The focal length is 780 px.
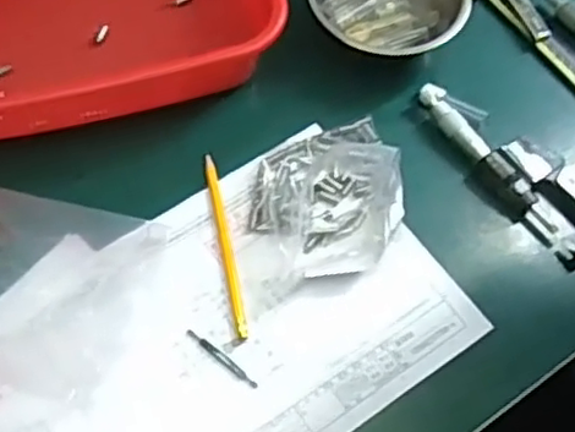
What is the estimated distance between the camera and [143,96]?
59.5cm

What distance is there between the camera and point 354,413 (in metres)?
0.53

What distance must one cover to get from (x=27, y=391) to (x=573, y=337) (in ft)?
1.29

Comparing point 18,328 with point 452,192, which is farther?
point 452,192

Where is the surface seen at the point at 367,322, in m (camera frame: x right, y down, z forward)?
(0.057, 0.076, 0.557)

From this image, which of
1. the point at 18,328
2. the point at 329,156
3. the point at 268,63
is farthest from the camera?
the point at 268,63

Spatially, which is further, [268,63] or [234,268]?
[268,63]

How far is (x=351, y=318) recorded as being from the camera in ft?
1.82

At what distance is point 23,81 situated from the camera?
596 mm

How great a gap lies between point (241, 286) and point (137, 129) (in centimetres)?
18.2

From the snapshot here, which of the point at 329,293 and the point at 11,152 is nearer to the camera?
the point at 329,293

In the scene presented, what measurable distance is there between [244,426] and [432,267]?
7.10 inches

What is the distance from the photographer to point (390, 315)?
56.1 cm

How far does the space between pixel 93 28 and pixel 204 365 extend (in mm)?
290

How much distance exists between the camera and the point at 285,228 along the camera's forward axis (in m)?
0.57

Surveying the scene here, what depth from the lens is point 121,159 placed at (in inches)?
25.73

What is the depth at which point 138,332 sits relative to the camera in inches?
21.04

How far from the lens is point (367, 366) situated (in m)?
0.54

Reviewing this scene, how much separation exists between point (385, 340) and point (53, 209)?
25.8 cm

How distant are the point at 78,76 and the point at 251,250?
194 mm

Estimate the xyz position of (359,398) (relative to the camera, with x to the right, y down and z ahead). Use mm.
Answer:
(49, 125, 533)

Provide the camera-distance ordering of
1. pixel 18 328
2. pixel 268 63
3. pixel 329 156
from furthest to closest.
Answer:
pixel 268 63 > pixel 329 156 > pixel 18 328

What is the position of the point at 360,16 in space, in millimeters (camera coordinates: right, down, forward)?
(59, -163, 652)
